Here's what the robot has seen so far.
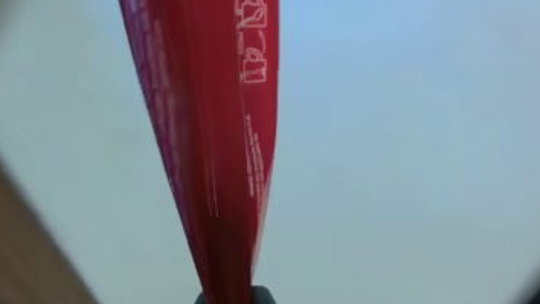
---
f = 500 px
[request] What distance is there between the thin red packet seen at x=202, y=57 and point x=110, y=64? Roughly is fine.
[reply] 20 centimetres
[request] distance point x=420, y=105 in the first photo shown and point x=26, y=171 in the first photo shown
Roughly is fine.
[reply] 26 centimetres
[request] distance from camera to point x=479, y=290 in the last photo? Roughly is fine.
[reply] 36 centimetres
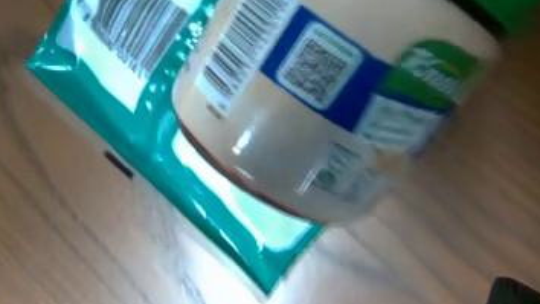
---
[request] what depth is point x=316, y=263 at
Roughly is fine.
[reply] 19 centimetres
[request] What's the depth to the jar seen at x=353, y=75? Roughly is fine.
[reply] 11 centimetres
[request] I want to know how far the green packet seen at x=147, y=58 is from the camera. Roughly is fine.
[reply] 18 centimetres
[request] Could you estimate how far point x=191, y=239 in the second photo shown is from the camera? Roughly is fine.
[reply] 21 centimetres
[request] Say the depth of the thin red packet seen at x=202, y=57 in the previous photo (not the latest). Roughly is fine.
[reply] 7 centimetres
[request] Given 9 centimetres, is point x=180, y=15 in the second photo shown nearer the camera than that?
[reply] nope
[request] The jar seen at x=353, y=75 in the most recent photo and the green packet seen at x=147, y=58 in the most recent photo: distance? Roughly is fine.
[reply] 10 centimetres
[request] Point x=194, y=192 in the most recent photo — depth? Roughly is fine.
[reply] 19 centimetres
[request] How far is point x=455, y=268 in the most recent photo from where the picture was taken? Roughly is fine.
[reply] 18 centimetres
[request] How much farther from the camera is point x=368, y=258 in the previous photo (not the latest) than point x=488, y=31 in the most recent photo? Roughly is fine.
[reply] 23 centimetres
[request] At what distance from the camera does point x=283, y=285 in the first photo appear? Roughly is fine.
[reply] 38 centimetres
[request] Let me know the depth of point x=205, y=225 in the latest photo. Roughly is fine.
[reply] 19 centimetres
